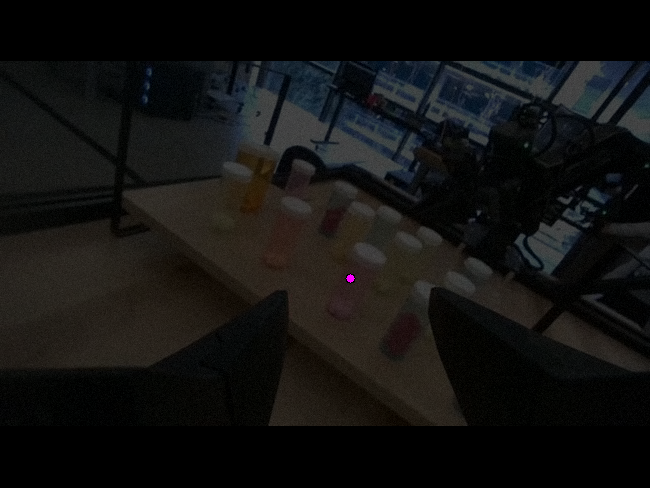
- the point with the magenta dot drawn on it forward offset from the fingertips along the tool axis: 5 in
